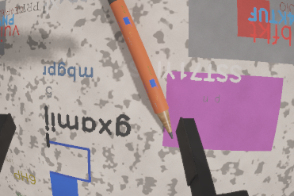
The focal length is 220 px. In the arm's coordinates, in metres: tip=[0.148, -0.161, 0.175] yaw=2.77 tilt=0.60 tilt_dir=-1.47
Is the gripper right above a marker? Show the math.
Marker: at (139, 56)
Spot straight below the gripper: (131, 93)
Error right in the picture ≈ 0.010 m
Error up in the picture ≈ 0.034 m
Picture right, in the arm's axes = (cos(yaw), sin(yaw)) = (cos(2.77), sin(2.77)) = (-0.932, 0.363)
Picture up, in the arm's axes = (-sin(yaw), cos(yaw)) = (-0.363, -0.932)
Move = error right · picture right + error up · picture up = 0.010 · (-0.932, 0.363) + 0.034 · (-0.363, -0.932) = (-0.022, -0.028) m
New position = tip + move = (0.148, -0.161) + (-0.022, -0.028) = (0.126, -0.189) m
Distance to move = √((-0.022)² + (-0.028)²) = 0.036 m
Lined up (within 0.02 m)? 0.036 ≥ 0.02, so no
